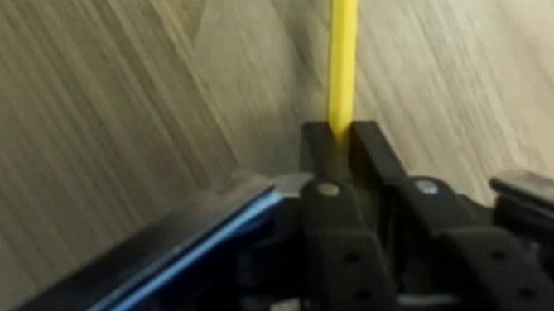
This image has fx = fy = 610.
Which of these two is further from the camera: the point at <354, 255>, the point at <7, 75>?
The point at <7, 75>.
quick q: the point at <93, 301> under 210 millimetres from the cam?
Yes.
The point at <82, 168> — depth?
207 millimetres.
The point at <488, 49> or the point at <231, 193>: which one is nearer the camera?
The point at <231, 193>.
